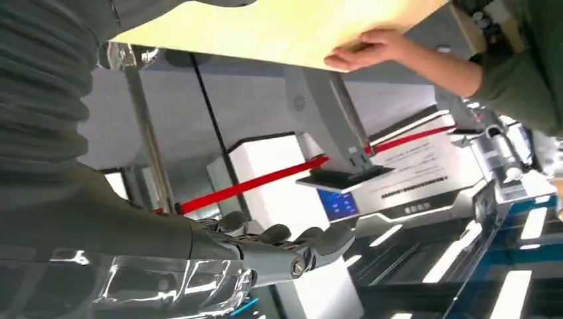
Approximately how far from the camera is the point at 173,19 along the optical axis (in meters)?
0.332

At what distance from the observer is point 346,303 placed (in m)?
3.653

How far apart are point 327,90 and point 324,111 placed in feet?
0.484

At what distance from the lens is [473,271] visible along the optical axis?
3.301 metres

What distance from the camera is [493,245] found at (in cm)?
378.7

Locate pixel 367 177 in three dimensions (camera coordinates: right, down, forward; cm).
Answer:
(41.4, 7.7, 139.7)

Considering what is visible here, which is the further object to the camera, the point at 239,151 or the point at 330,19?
the point at 239,151

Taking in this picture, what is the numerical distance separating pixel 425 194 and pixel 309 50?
5.959m

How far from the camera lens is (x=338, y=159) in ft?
4.754

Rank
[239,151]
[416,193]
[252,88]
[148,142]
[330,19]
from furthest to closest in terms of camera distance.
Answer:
[416,193], [239,151], [252,88], [148,142], [330,19]

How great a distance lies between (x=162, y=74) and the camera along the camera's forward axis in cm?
174.9

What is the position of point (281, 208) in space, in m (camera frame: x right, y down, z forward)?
(-0.017, 0.577, 3.577)

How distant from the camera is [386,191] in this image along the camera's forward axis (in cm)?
605.0

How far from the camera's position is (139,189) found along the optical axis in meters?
3.042

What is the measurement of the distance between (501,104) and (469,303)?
3.077 m

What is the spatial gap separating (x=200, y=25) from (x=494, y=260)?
436.5 cm

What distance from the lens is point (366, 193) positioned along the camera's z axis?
244.18 inches

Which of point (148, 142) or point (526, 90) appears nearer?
point (526, 90)

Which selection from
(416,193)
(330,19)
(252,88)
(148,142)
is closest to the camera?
(330,19)

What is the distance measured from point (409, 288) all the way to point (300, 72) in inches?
132.52

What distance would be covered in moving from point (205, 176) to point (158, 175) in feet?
10.294

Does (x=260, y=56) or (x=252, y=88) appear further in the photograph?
(x=252, y=88)

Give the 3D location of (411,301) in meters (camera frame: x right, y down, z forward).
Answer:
(1.542, 1.669, 3.402)
